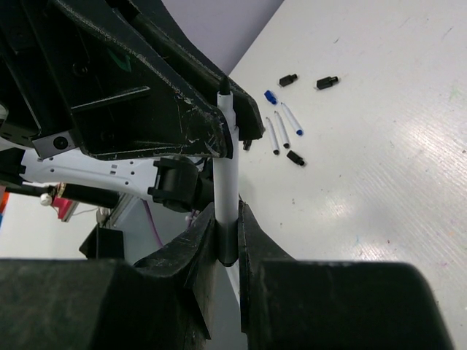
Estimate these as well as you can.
Q1. To get my fingers lined up with the white pen at (x=292, y=120), which way and how far do I move sideways (mm)? Return JSON. Positive means right.
A1. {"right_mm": 96}

Q2. What lateral offset do the fingertips have to make up to be aligned with the blue cap at (x=270, y=95) (mm)? Return JSON. Positive means right.
A2. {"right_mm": 62}

Q3. 700 millimetres forward along the gripper axis — would that still leave it short of the white pen at (x=292, y=120)? Return JSON.
A3. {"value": false}

